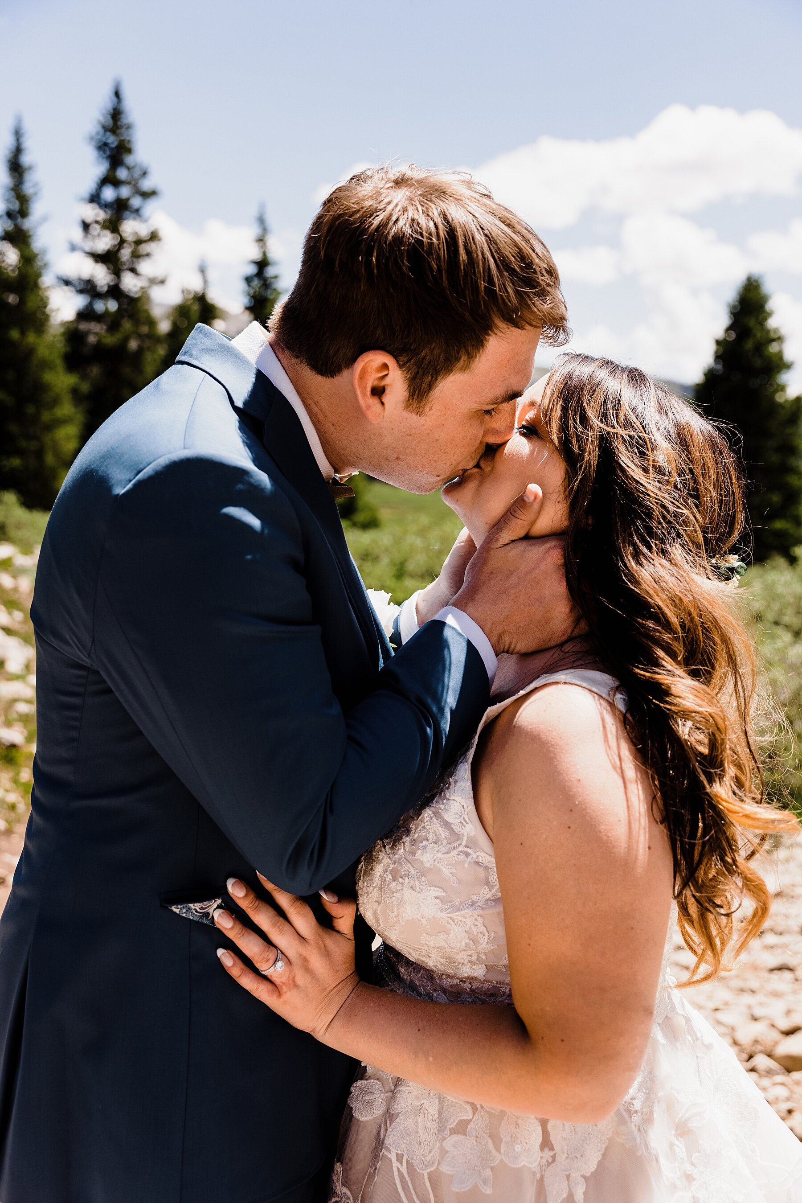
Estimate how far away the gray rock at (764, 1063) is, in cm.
429.3
